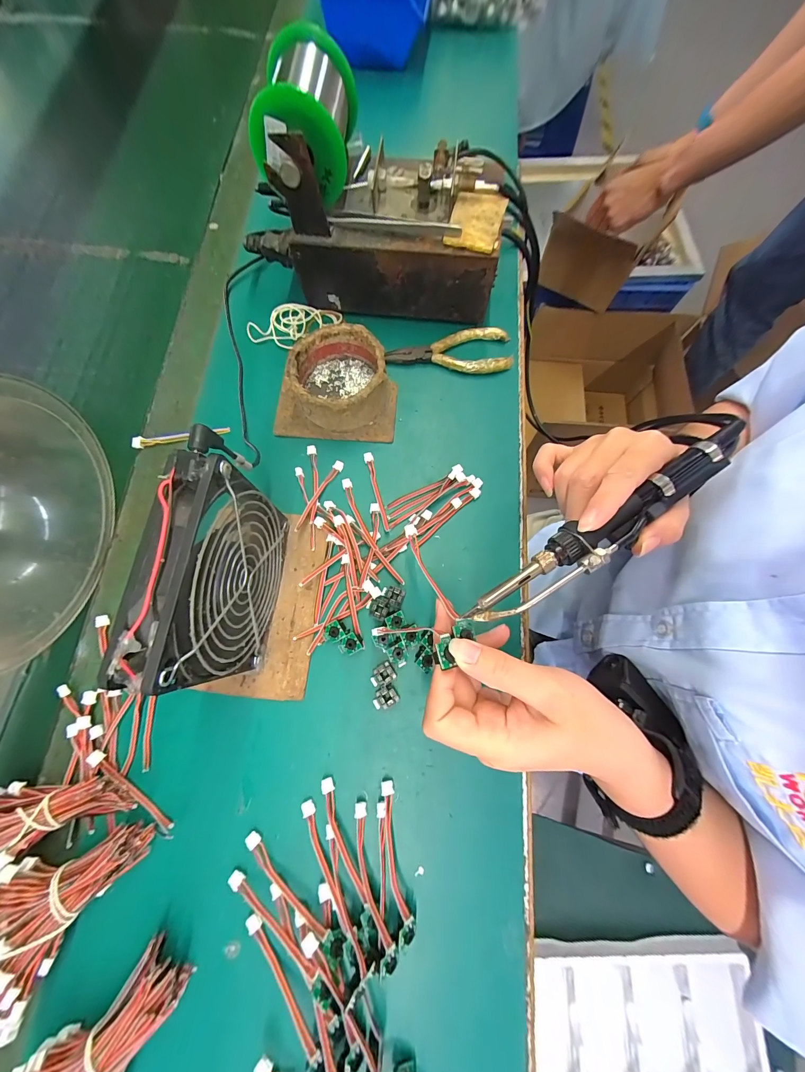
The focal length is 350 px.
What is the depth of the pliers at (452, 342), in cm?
33.7
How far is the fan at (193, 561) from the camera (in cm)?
22.3
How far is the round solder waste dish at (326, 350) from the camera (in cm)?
31.1
